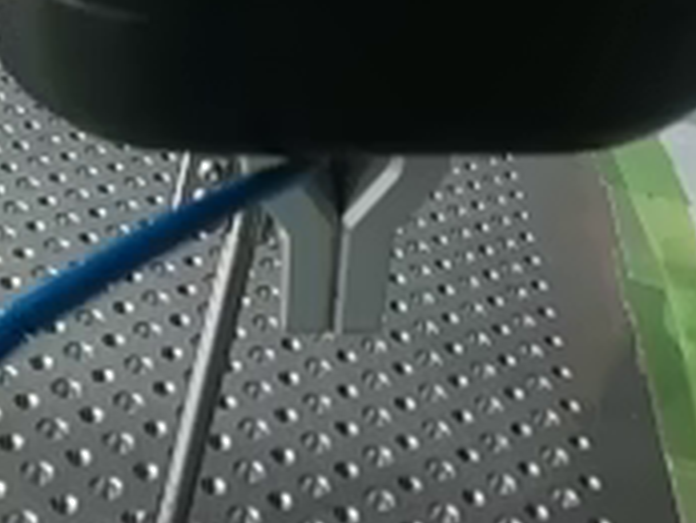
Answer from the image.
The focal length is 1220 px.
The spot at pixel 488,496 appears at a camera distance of 0.383 m.
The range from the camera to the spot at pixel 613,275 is 0.531 m.
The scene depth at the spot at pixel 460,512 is 0.374 m.
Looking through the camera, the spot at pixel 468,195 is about 0.563 m away.
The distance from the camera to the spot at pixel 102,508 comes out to 0.334 m.
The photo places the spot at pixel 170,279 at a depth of 0.441 m.
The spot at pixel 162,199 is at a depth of 0.490 m.
